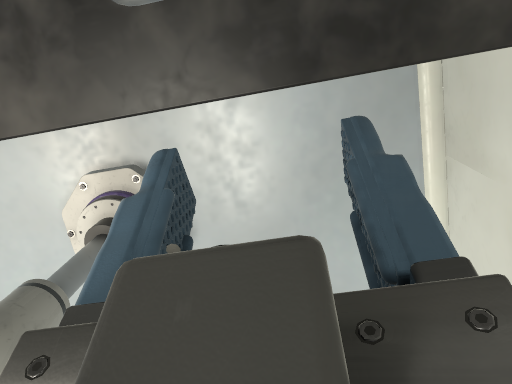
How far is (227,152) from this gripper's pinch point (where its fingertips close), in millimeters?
996

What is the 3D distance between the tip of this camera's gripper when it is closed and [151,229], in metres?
0.059

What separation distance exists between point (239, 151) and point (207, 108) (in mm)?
152

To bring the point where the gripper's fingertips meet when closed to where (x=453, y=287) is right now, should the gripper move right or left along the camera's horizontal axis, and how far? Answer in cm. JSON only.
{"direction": "right", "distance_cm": 3.2}

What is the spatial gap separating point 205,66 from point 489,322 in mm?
291

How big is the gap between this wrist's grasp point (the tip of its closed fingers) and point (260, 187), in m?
1.011

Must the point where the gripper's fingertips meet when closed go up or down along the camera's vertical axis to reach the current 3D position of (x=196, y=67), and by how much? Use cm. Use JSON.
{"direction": "up", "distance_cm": 8.9}

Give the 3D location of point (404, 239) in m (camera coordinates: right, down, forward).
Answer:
(0.035, 0.011, 0.092)

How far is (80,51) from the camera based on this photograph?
0.319 metres

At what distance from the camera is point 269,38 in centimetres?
30.5

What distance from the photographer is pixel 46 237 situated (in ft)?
4.176

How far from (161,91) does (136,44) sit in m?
0.041

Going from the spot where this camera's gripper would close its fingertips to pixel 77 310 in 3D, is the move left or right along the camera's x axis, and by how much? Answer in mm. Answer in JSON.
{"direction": "left", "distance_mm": 45}

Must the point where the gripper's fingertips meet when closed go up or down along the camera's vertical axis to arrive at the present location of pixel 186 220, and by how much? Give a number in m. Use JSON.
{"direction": "down", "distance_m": 0.023}

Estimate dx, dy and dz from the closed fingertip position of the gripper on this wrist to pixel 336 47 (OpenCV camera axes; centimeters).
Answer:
(6.0, -10.0, 14.6)

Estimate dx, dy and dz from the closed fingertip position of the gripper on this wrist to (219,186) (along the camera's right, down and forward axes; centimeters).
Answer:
(-11.3, -0.5, 102.0)

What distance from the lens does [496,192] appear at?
0.810 m

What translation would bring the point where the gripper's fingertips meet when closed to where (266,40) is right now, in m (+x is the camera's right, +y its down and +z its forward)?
(0.005, -0.107, 0.148)

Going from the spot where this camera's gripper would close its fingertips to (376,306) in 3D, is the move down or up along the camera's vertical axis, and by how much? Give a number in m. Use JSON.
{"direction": "down", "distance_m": 0.032}

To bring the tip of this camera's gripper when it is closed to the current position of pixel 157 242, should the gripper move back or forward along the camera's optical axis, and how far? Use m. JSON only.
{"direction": "back", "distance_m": 0.045}
